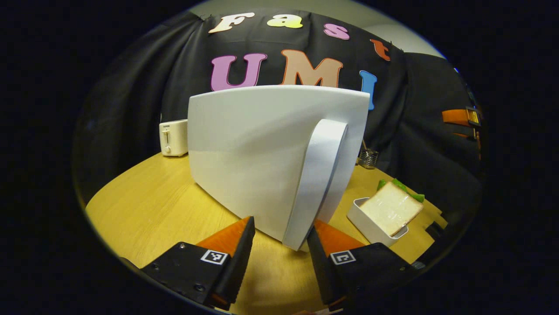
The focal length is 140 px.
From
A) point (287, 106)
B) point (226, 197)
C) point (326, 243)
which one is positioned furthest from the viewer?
point (226, 197)

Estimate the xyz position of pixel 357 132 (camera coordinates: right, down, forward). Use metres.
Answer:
(0.059, -0.024, 0.093)

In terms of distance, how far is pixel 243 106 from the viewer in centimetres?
13.9

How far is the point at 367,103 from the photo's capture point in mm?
82

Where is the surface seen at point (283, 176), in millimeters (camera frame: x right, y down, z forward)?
(4, 18, 132)

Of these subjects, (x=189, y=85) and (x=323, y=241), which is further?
(x=189, y=85)

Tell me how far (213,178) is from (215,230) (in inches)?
3.97

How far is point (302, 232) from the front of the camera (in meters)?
0.10

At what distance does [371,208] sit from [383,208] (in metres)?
0.03

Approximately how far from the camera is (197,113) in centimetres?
20.7

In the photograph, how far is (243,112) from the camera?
0.14 meters

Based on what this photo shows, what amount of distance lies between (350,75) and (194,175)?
2.832 feet

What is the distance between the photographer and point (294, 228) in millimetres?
108

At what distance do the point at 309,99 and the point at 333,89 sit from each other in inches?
0.87

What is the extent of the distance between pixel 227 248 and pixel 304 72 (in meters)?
0.75

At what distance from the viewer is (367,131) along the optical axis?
704 mm

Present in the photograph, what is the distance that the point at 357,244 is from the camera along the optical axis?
0.07 m

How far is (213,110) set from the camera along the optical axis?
174 millimetres

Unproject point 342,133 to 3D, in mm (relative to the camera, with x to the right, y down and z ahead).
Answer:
(41, -20, 84)

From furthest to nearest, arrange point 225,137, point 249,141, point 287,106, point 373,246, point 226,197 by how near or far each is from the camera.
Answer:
point 226,197, point 225,137, point 249,141, point 287,106, point 373,246

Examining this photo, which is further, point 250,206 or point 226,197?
point 226,197

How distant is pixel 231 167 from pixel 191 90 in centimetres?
74.8

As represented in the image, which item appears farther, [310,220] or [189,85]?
[189,85]
